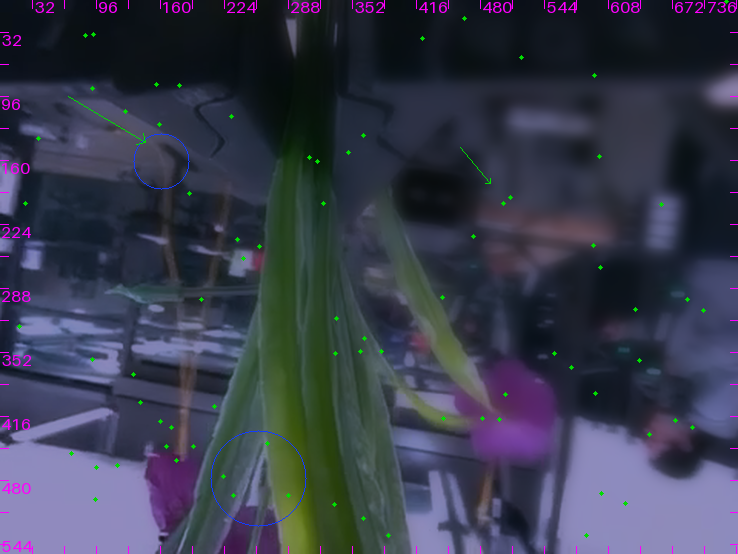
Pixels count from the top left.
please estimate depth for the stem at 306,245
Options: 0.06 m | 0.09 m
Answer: 0.09 m
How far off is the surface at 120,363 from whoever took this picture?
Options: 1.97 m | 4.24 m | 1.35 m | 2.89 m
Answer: 4.24 m
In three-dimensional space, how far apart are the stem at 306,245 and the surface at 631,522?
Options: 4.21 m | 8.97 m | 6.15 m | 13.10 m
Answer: 4.21 m
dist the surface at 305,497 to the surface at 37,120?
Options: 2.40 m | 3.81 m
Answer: 3.81 m
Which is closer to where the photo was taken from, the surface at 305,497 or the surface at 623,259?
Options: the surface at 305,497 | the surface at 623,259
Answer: the surface at 305,497
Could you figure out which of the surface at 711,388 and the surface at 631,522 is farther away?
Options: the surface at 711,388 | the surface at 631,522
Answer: the surface at 631,522
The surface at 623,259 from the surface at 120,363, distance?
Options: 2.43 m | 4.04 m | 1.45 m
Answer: 4.04 m
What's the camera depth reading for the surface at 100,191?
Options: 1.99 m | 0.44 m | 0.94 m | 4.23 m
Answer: 4.23 m
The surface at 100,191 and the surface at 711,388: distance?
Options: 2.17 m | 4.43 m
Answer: 4.43 m
